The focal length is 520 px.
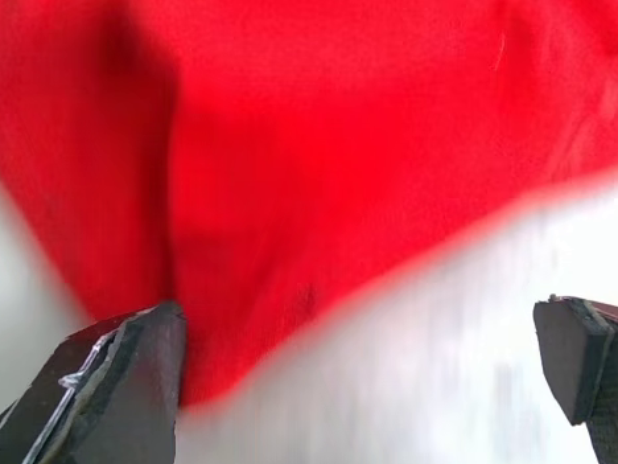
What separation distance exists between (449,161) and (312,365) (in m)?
0.06

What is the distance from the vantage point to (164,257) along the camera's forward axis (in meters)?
0.10

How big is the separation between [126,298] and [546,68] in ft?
0.41

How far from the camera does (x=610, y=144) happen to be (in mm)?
154

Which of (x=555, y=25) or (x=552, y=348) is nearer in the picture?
(x=552, y=348)

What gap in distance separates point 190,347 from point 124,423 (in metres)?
0.03

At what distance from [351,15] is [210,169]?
0.05 metres

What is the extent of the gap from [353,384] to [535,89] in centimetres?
9.4

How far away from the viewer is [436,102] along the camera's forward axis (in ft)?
0.42

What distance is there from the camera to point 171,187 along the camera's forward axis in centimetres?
9.8

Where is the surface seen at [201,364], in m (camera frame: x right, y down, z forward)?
(-0.021, 0.026, 0.099)

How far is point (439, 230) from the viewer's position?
12.6 centimetres

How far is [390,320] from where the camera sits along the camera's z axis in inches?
4.87

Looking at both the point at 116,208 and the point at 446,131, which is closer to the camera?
the point at 116,208

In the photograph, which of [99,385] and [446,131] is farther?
[446,131]

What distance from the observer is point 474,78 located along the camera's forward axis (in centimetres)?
13.5

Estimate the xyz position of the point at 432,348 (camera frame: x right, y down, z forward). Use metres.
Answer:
(0.031, 0.029, 0.128)

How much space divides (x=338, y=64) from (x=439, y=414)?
0.09 meters

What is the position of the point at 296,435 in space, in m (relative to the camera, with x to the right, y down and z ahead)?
(-0.003, 0.045, 0.112)

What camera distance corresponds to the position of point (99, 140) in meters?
0.10

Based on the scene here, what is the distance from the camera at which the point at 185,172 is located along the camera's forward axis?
0.10 metres

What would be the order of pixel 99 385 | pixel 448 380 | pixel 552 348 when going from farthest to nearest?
pixel 448 380 → pixel 552 348 → pixel 99 385

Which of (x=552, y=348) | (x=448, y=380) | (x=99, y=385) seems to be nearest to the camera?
(x=99, y=385)
